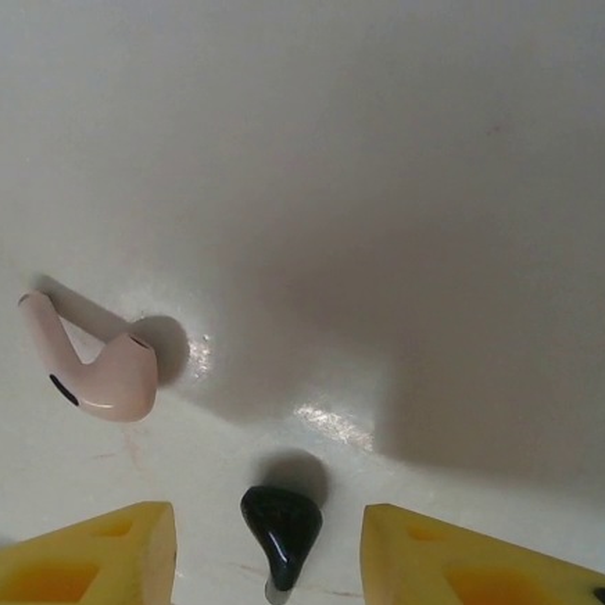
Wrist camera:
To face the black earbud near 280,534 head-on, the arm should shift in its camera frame down.
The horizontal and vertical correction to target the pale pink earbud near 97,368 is 32 mm to the left and 21 mm up.
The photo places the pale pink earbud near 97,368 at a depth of 100 mm.
